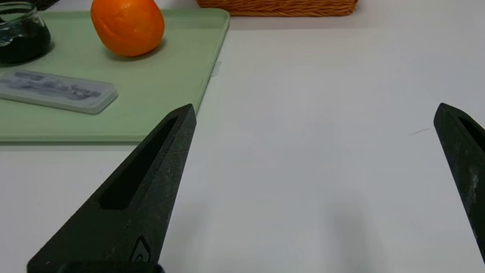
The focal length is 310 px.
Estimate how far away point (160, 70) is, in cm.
34.7
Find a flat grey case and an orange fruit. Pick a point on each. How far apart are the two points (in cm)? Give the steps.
Flat grey case: pixel (54, 91), depth ≈ 30.2 cm
Orange fruit: pixel (127, 21), depth ≈ 33.0 cm
Difference across the image ≈ 9.6 cm
Depth difference = 33.0 − 30.2 = 2.8 cm
Distance = √(difference across the image² + depth difference²) = √(9.6² + 2.8²) = 10.0 cm
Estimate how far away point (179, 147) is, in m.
0.102
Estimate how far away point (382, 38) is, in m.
0.400
